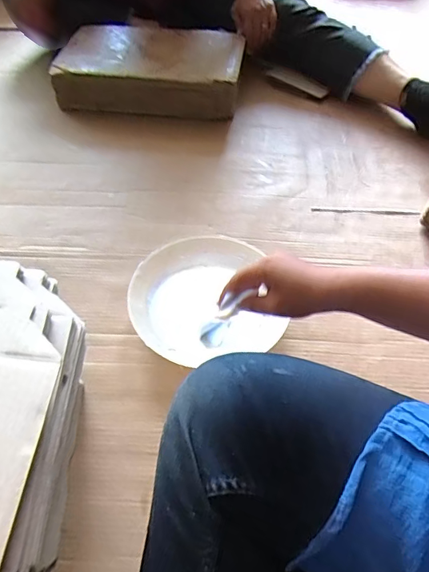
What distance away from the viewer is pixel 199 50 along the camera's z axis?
0.949 meters

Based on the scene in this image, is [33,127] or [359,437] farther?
[33,127]

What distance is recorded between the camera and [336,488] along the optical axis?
12.85 inches

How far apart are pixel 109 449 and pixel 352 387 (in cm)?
29.8

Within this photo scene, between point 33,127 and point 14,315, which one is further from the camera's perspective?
point 33,127

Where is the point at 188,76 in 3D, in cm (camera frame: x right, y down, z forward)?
(-5.0, -40.9, 86.0)

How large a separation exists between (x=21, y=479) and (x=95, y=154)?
2.324ft

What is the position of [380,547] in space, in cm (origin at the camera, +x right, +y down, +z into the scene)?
(11.9, 18.7, 31.6)

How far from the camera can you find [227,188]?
0.804 meters

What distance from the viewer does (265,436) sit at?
336 millimetres

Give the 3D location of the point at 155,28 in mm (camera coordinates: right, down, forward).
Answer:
(-136, -589, 1008)

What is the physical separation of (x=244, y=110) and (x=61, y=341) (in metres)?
0.742

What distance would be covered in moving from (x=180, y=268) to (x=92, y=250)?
16.3 cm

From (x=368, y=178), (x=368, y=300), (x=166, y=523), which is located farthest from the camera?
(x=368, y=178)

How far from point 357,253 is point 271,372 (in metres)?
0.420

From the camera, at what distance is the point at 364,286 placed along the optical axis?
0.446m

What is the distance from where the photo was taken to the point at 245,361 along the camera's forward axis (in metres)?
0.373

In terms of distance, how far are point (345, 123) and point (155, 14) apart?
60.9 cm

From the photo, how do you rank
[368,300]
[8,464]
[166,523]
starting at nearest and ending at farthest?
[8,464], [166,523], [368,300]

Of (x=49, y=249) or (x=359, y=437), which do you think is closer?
(x=359, y=437)

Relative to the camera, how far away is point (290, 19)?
0.989 m

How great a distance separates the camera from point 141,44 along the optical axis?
96.5 cm

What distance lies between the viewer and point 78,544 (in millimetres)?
463
